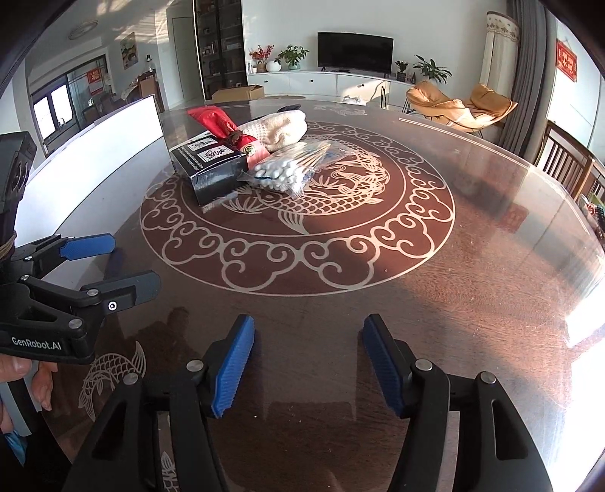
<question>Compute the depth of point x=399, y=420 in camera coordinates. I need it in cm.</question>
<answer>About 9.2 cm</answer>
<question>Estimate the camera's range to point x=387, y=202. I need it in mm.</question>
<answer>About 200 mm</answer>
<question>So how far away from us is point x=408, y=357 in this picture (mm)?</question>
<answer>About 80 mm</answer>
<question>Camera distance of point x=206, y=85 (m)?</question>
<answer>About 2.522 m</answer>
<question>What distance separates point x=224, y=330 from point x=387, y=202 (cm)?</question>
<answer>About 17.1 cm</answer>
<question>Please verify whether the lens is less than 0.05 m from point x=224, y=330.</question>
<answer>No</answer>
